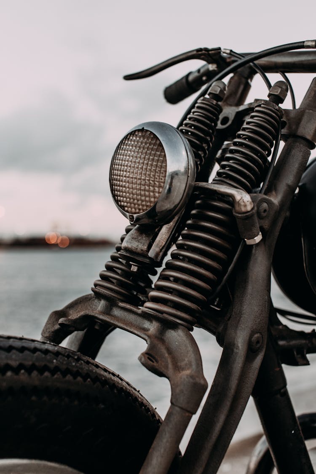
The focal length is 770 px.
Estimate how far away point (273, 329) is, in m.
1.164
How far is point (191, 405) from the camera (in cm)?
96.8
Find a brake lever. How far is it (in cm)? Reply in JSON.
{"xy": [181, 59], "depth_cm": 134.6}
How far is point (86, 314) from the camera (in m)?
1.102
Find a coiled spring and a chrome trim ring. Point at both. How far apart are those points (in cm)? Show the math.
Coiled spring: at (214, 224), depth: about 106.2 cm
Chrome trim ring: at (173, 175), depth: about 101.0 cm
Difference across the image: about 8.5 cm
Depth difference = 106.2 - 101.0 = 5.2 cm
Total distance = sqrt(difference across the image^2 + depth difference^2) = sqrt(8.5^2 + 5.2^2) = 10.0 cm
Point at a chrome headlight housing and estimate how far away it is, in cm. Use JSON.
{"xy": [152, 173], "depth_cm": 102.4}
